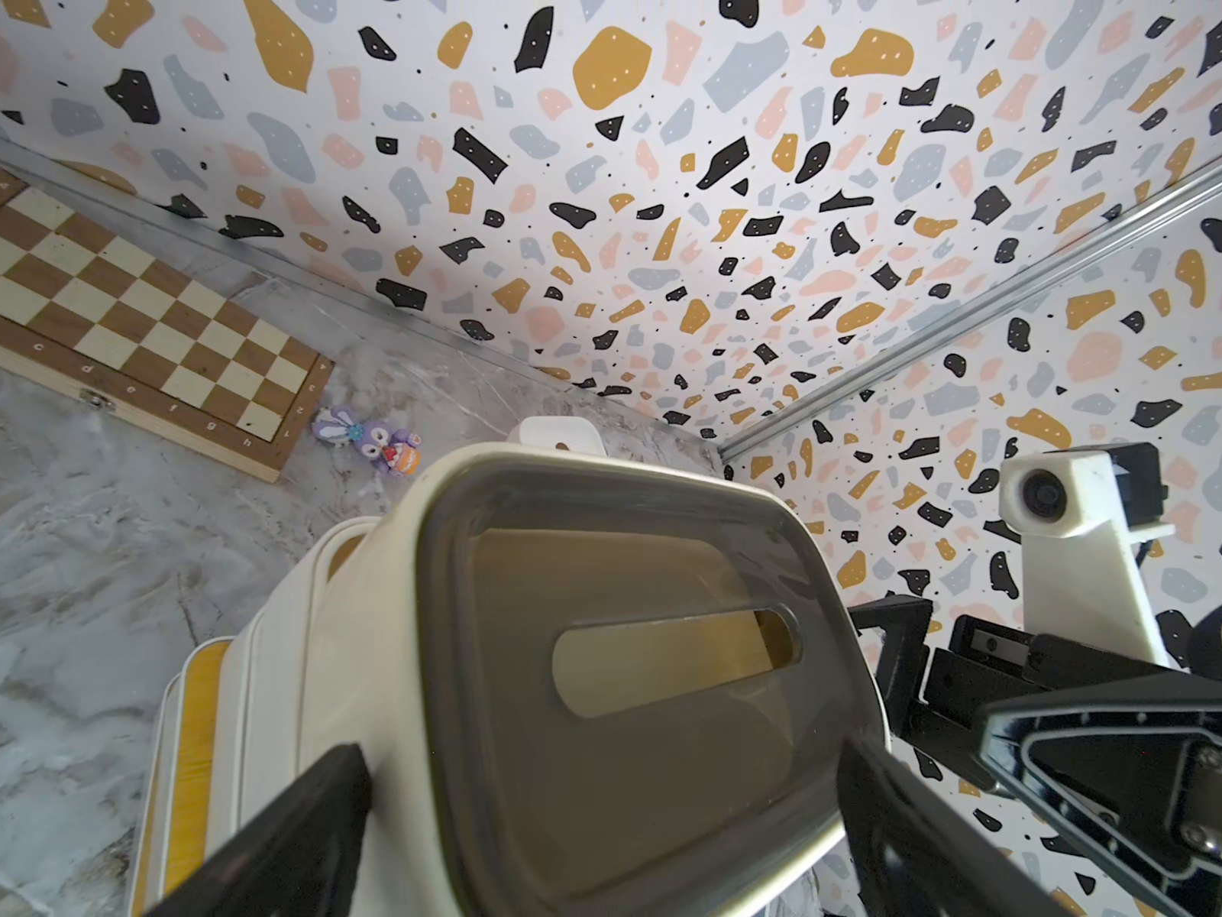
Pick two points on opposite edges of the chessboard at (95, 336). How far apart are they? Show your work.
True span ≈ 12.5 cm
Edges: (71, 395), (135, 246)
Span in pixels = √((135 − 71)² + (395 − 246)²) = 162 px
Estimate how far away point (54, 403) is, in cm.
36.2
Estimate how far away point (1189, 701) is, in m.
0.147
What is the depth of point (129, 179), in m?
0.454
